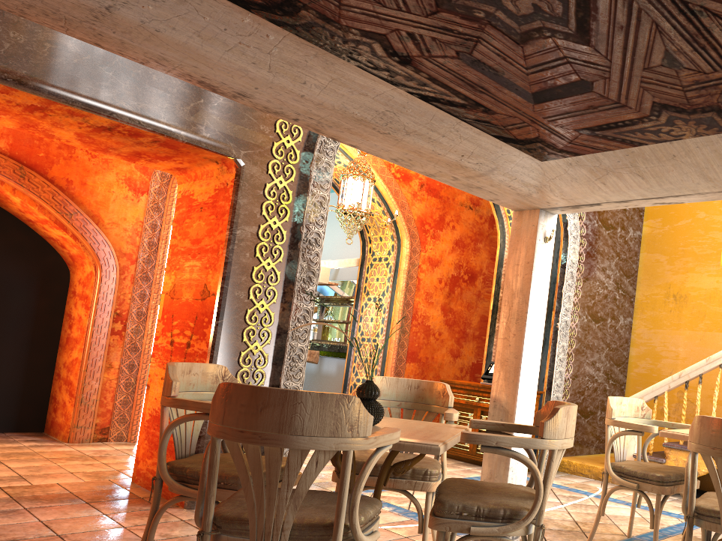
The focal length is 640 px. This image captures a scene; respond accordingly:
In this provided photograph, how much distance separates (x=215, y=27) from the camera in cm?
274

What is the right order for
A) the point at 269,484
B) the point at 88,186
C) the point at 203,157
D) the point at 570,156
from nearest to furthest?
1. the point at 269,484
2. the point at 570,156
3. the point at 203,157
4. the point at 88,186

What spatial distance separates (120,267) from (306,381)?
5.78m

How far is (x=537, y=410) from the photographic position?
7.85 m

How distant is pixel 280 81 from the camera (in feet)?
9.95

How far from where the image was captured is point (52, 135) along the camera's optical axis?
223 inches

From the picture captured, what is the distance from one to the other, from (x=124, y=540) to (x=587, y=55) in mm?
3930

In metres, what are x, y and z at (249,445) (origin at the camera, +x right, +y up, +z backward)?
(-0.40, -0.66, -2.51)

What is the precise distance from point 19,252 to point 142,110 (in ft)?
13.4

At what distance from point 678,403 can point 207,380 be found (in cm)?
698

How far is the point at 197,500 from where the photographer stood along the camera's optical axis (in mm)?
2641

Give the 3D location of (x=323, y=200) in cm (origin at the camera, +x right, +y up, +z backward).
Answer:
(-30, 59, -578)

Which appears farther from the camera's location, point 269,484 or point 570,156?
point 570,156

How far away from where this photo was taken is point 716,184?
3258mm

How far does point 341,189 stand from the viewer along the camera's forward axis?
9.08 meters

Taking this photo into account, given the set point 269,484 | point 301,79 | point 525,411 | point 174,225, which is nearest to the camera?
point 269,484

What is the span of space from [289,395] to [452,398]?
209 centimetres

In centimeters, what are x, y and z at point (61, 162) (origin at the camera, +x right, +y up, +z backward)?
(-309, 112, -785)

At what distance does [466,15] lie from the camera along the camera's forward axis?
7.62 feet

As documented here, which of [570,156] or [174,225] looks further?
[174,225]

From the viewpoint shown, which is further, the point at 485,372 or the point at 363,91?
the point at 485,372

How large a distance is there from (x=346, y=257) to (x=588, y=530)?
337 inches

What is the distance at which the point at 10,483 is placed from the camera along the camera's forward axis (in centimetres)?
576
